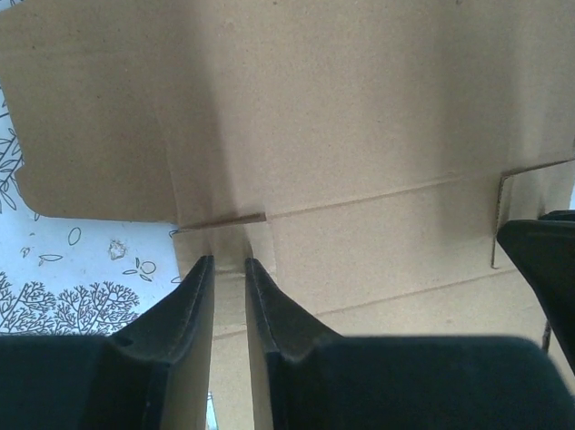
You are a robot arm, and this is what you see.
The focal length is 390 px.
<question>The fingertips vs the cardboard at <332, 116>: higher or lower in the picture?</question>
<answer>In the picture, the fingertips appear lower than the cardboard at <332, 116>.</answer>
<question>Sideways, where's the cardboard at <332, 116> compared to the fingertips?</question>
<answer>Should be 1.5 inches right.</answer>
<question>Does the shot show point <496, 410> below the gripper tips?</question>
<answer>Yes.</answer>
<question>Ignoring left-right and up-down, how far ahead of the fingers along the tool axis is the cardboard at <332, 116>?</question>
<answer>About 1.5 inches, forward only.</answer>
